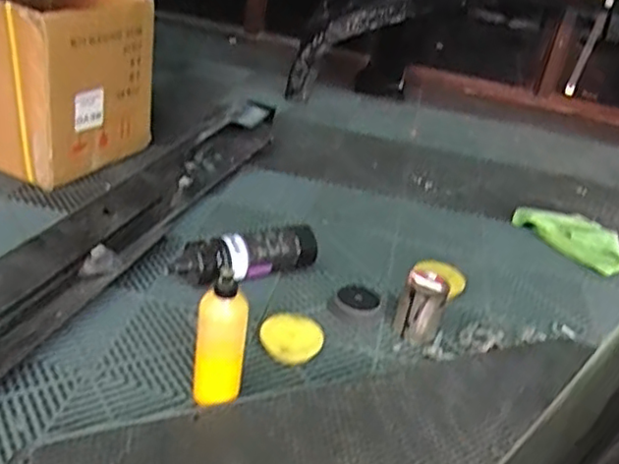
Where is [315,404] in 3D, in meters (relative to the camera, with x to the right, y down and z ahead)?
(0.009, 0.244, 0.924)

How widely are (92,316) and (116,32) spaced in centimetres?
67.2

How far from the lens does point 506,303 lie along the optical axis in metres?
1.203

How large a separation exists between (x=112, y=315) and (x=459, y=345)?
1.866 ft

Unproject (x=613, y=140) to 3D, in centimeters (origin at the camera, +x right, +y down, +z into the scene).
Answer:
(107.3, -32.4, 230.1)

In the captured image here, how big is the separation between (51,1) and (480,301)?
1.284m

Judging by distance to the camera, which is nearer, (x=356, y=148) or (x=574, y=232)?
(x=574, y=232)

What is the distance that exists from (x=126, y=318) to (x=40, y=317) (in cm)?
13.1

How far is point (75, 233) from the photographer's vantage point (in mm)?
1173

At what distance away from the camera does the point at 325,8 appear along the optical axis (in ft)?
6.966

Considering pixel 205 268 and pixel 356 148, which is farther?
pixel 356 148

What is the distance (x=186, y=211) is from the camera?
1371 mm

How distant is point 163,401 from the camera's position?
0.905m

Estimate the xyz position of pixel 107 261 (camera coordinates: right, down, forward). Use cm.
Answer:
(-34.3, 4.9, 110.8)

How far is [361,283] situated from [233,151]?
0.584 metres

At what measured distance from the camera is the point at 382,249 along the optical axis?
1337 mm

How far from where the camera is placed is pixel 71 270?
1.109m

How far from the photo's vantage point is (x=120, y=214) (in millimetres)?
1230

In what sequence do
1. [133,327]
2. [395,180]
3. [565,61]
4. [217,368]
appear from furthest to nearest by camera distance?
[565,61]
[395,180]
[133,327]
[217,368]

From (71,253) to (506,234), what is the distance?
909 millimetres

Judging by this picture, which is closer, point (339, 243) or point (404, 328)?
point (404, 328)

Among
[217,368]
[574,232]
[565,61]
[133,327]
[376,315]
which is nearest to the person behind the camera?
[217,368]

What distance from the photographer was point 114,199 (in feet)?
4.138
